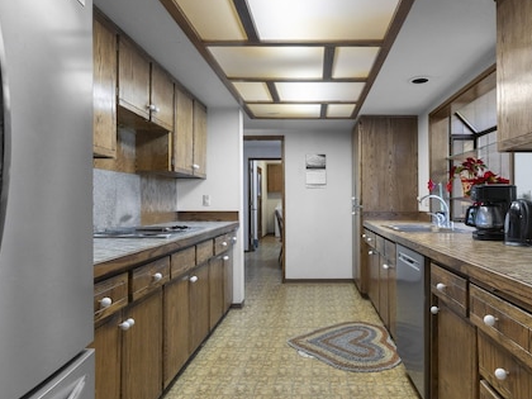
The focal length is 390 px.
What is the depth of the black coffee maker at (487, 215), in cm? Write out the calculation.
Opposite edges: (490, 183), (490, 240)
Real span: about 32.3 cm
Apparent span = 240 - 183 = 57 px
Depth = focal length * real span / apparent span = 390 * 32.3 / 57 = 221.0 cm
